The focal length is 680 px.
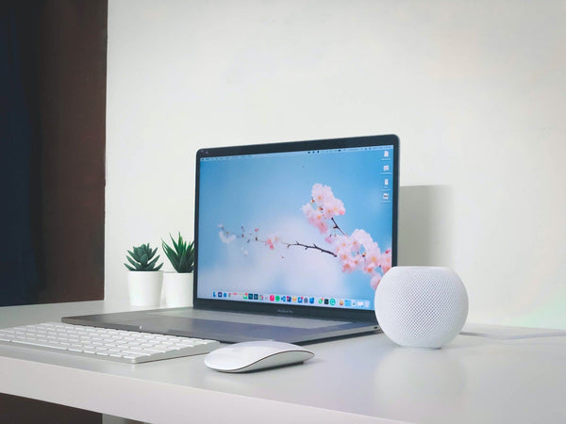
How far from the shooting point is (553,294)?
111 centimetres

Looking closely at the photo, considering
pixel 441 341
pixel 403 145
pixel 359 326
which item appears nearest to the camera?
pixel 441 341

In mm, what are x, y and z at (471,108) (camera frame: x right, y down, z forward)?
(332, -182, 1197)

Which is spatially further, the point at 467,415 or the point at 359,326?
the point at 359,326

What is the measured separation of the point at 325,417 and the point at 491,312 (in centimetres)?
70

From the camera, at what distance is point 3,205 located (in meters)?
1.69

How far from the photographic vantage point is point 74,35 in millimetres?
1815

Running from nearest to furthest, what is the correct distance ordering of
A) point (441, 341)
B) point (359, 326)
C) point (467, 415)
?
point (467, 415), point (441, 341), point (359, 326)

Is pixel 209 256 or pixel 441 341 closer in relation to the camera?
pixel 441 341

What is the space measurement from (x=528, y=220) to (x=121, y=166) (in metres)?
1.04

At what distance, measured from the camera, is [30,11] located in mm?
1771

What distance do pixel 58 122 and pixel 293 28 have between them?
0.72m

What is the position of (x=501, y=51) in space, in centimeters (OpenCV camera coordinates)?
(38, -28, 117)

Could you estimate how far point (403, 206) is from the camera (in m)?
1.28

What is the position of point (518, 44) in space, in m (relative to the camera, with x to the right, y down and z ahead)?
(0.40, -0.28, 1.15)

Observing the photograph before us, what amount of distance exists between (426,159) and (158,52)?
2.55 feet

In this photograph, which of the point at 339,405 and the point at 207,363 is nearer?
the point at 339,405

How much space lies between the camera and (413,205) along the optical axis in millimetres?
1265

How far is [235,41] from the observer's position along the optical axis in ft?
5.04

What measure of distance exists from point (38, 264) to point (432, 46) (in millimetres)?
1130

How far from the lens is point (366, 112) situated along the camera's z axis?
4.34 ft

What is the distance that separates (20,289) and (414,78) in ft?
3.65

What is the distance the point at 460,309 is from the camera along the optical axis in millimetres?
871
